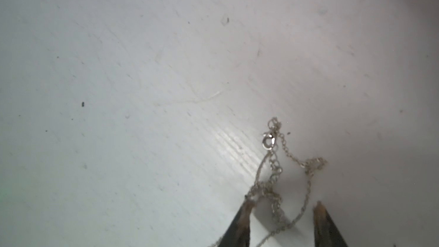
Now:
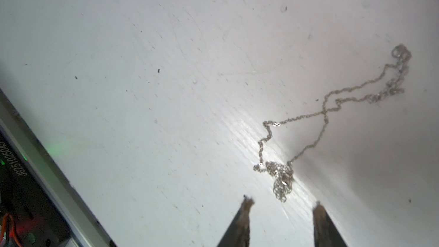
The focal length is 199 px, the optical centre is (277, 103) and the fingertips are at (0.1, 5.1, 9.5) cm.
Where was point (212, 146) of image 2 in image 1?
[155, 194]
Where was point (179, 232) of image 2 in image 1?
out of view
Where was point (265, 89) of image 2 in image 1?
[211, 120]
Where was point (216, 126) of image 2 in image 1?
[157, 168]
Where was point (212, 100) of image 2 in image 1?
[150, 137]
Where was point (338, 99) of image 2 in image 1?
[301, 128]
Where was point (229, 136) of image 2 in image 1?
[174, 180]
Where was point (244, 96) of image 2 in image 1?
[187, 130]
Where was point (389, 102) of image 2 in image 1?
[361, 127]
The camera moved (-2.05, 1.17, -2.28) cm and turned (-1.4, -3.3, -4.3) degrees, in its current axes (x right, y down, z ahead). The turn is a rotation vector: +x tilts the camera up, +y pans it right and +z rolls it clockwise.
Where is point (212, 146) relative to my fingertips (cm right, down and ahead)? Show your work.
In image 1: (155, 194)
Lens distortion: small
With the camera's turn undone = (155, 194) rotated by (1.4, 3.3, 4.3) degrees = (165, 177)
Parallax in x = 165 - 212 = -47 px
Pixels from centre = 165 - 277 = -112 px
Depth = (focal length · move right - pixels from centre · move ahead) / parallax = (199 · (-2.05) - (-112) · (-2.28)) / (-47) = (-407.95 - 255.36) / (-47) = -663.31 / (-47) = 14.1 cm
Right of the camera ≈ -4.6 cm
Down from the camera ≈ 2.8 cm
From the fingertips = (right, down, depth) - fingertips = (-4.6, 2.8, 14.1) - (0.1, 5.1, 9.5) = (-4.7, -2.3, 4.6) cm
Between the fingers? no
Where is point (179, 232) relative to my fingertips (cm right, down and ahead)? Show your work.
In image 1: out of view, so can't triangulate
Depth ≈ 16.0 cm
Right of the camera ≈ -8.0 cm
Down from the camera ≈ 9.6 cm
From the fingertips = (right, down, depth) - fingertips = (-8.0, 9.6, 16.0) - (0.1, 5.1, 9.5) = (-8.1, 4.5, 6.5) cm
Between the fingers? no
